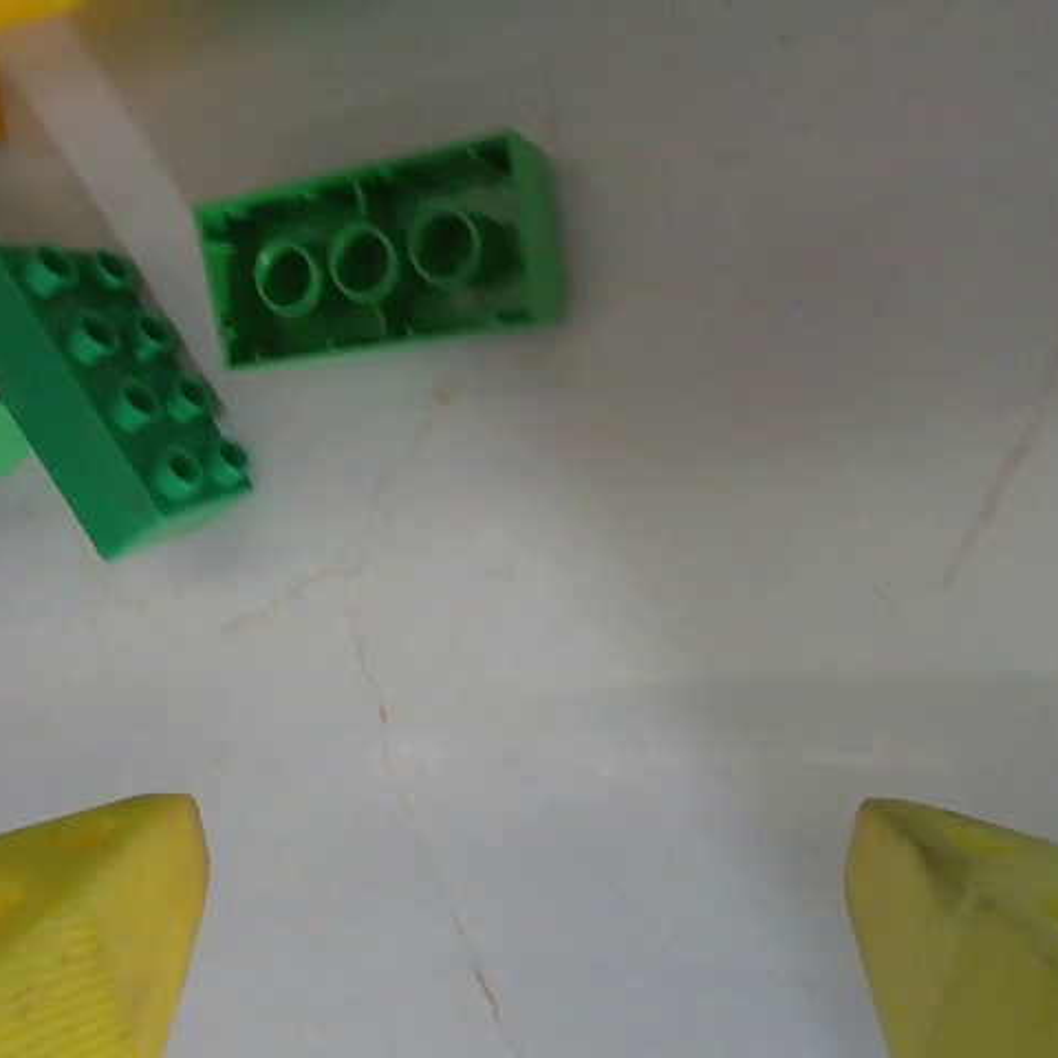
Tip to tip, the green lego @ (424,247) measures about 7 cm.
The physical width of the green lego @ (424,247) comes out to 3 cm.
